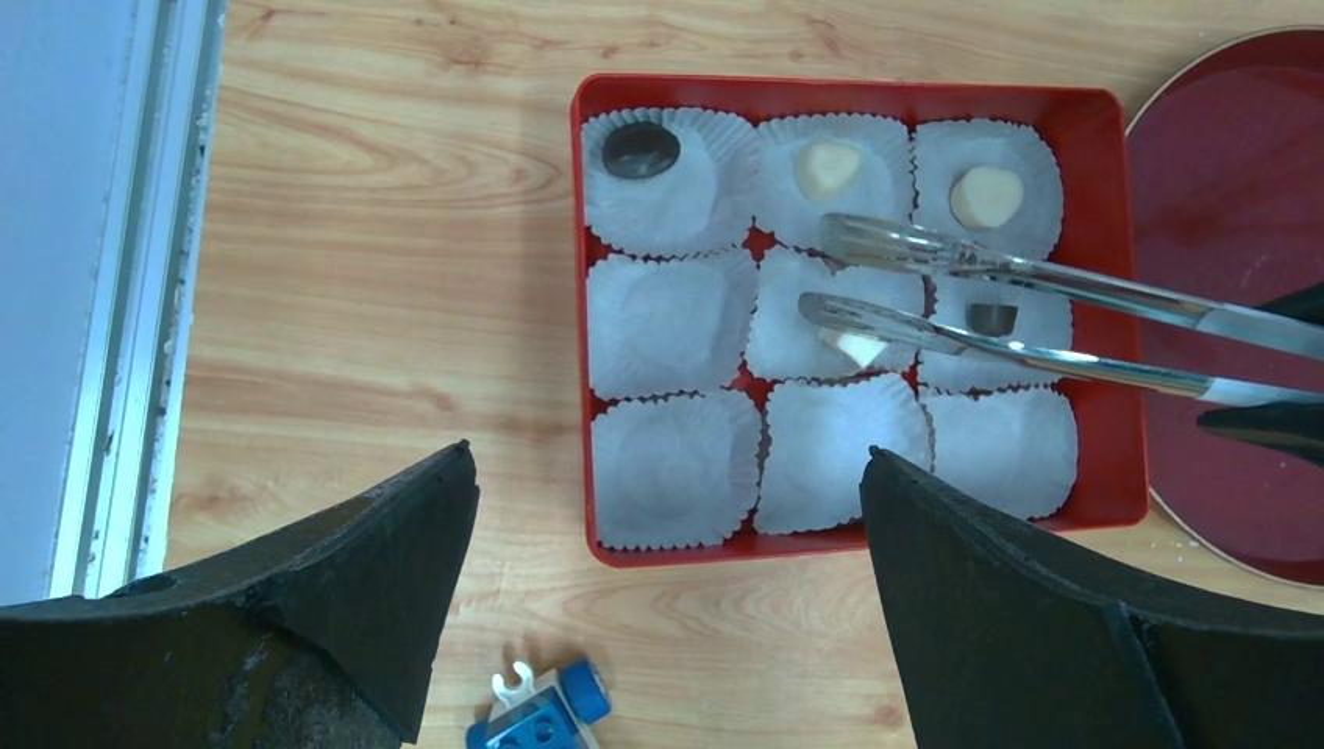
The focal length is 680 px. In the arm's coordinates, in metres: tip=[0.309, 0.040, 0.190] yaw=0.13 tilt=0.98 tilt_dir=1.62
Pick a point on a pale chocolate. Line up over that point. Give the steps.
Pale chocolate: pixel (859, 347)
Spot straight below the gripper: (627, 448)
Gap right in the picture ≈ 0.109 m
Gap up in the picture ≈ 0.049 m
Picture right, in the arm's axes = (cos(yaw), sin(yaw)) = (cos(0.13), sin(0.13)) = (0.992, 0.130)
Picture up, in the arm's axes = (-sin(yaw), cos(yaw)) = (-0.130, 0.992)
Move = gap right × picture right + gap up × picture up = 0.109 × (0.992, 0.130) + 0.049 × (-0.130, 0.992) = (0.102, 0.063) m
Goal = tip + move = (0.309, 0.040) + (0.102, 0.063) = (0.411, 0.103) m
Length of the move = √(0.102² + 0.063²) = 0.120 m
Lined up before moving (within 0.02 m)? 0.120 ≥ 0.02, so no
